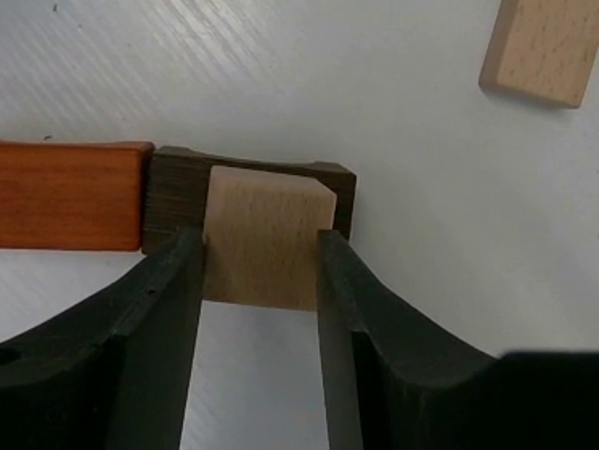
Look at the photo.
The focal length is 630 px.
To fix the centring error on the dark brown block at [180, 171], should the camera be rotated left or right?
=> Left.
The dark brown block at [180, 171] lands on which side, right or left, if the image is flipped side-to-side?
=> Right.
